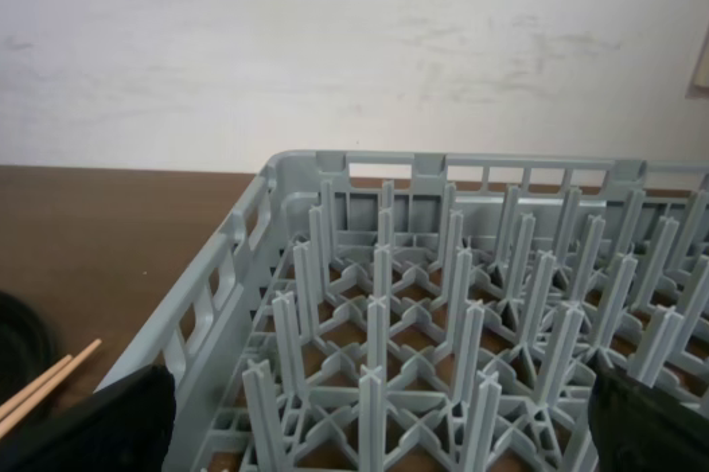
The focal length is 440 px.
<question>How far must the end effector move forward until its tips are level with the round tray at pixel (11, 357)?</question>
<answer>175 mm</answer>
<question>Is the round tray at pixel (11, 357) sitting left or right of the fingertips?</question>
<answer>left</answer>
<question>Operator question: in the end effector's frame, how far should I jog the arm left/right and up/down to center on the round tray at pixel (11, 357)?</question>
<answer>left: 270 mm; down: 146 mm</answer>
